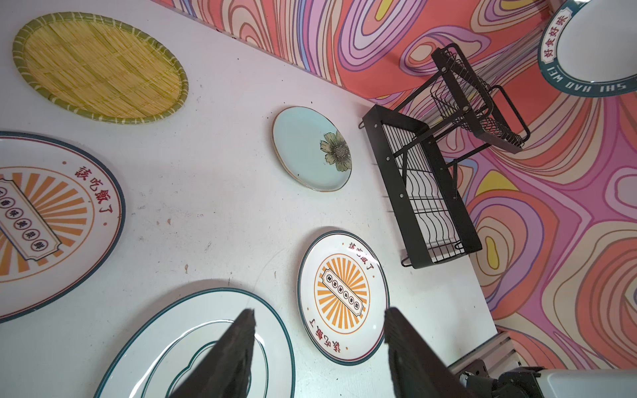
Distance from camera: which is greater, the point at (348, 216) or the point at (249, 231)?
(1) the point at (348, 216)
(2) the point at (249, 231)

1

Report the point-to-point distance between the point at (280, 22) and the point at (366, 143).
(1) 35cm
(2) 250cm
(3) 130cm
(4) 67cm

1

What's the depth of the point at (506, 202) in this frame?
(1) 40cm
(2) 68cm
(3) 119cm
(4) 23cm

2

How far is the point at (511, 206) from where the picture was taken?
(1) 67cm
(2) 125cm
(3) 232cm

1

Work out how far the point at (249, 231) is from the point at (293, 124).
(1) 12cm
(2) 52cm
(3) 25cm
(4) 108cm

3

Can you tell how far the point at (293, 124) is from the camera?
(1) 49cm
(2) 82cm

1

